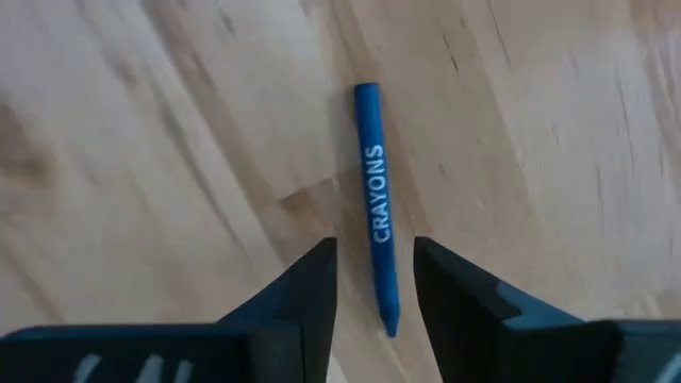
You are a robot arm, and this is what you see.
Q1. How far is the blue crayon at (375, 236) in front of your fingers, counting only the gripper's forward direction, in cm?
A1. around 0.6 cm

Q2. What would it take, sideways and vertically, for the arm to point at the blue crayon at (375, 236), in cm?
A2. left: 0.2 cm, then up: 0.2 cm

